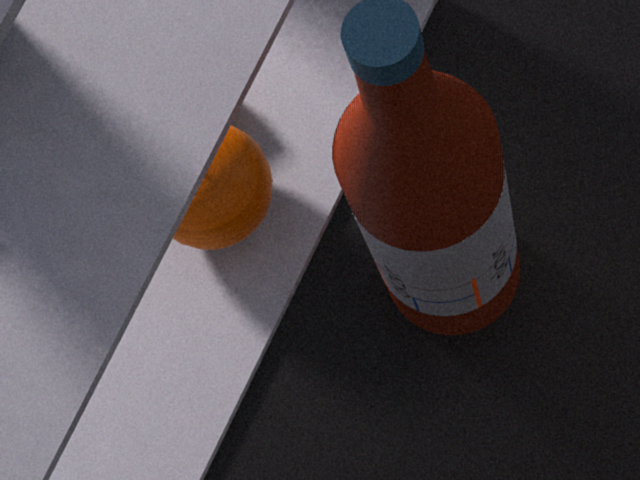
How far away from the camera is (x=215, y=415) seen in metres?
0.821

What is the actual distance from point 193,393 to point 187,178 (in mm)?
211

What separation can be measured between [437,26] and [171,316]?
0.237m

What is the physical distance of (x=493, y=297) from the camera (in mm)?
780

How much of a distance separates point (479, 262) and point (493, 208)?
0.156 ft

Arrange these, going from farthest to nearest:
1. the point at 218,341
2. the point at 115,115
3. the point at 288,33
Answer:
1. the point at 288,33
2. the point at 218,341
3. the point at 115,115

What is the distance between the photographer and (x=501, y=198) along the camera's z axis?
2.243 ft

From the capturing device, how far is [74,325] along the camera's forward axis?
2.092 ft

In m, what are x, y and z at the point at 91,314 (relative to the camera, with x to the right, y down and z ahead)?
(-0.100, 0.033, 0.638)

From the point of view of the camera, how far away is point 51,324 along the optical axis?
2.099ft

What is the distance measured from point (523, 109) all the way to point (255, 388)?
0.739 feet

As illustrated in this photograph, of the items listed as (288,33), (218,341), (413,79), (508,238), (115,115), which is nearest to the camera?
(413,79)

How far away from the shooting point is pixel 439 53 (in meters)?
0.875

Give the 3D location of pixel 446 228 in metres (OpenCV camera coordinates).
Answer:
(0.057, -0.005, 0.653)

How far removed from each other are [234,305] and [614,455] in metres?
0.229

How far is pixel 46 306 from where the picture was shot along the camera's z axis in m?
0.643

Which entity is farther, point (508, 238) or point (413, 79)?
point (508, 238)

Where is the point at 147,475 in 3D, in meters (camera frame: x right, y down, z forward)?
(-0.097, 0.132, 0.816)

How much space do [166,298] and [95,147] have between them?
0.200 meters

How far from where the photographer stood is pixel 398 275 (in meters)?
0.730

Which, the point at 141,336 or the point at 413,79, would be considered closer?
the point at 413,79

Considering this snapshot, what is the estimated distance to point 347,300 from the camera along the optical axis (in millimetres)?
835

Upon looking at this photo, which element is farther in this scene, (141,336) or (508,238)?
(141,336)
